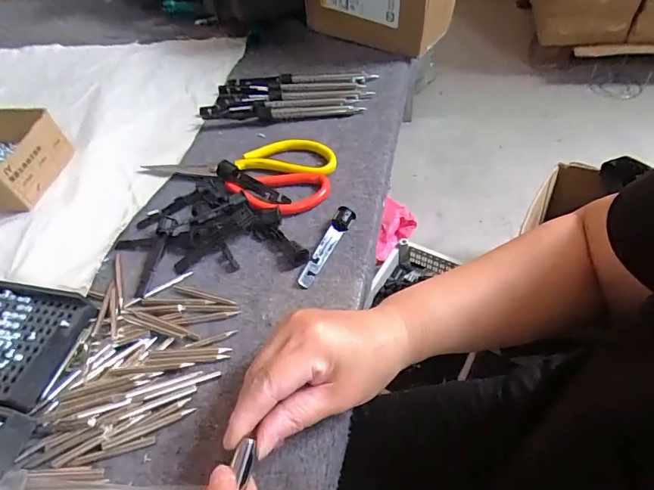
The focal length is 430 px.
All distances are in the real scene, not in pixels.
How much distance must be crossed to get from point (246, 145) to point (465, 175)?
102.2 cm

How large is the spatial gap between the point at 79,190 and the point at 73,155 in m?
0.07

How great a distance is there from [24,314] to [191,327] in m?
0.14

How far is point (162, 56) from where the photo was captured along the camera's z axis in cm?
64.6

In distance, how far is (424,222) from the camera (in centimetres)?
116.8

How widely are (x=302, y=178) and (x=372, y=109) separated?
0.15 m

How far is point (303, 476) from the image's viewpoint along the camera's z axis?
263 millimetres

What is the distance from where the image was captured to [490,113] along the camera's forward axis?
63.31 inches

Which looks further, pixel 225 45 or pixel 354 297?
pixel 225 45

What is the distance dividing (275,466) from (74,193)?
36.1cm

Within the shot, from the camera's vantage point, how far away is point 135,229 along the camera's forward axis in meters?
0.42

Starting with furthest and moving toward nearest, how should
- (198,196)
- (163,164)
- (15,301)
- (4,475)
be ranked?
1. (163,164)
2. (198,196)
3. (15,301)
4. (4,475)

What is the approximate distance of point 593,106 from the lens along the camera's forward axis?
1516 mm

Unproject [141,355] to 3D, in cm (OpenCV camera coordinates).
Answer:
(-14.0, 8.4, 32.2)

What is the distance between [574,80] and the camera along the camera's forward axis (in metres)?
1.58

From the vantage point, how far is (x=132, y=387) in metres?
0.30

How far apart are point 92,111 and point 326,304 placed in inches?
17.34

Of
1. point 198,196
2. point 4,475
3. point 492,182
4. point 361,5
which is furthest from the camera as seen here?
point 492,182

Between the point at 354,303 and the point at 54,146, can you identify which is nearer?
the point at 354,303

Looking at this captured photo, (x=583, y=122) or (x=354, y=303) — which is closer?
(x=354, y=303)

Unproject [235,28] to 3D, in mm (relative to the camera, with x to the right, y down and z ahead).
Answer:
(-146, -346, 680)

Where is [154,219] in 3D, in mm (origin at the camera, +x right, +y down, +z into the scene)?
(-172, -25, 426)

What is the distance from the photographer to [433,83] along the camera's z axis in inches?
64.88
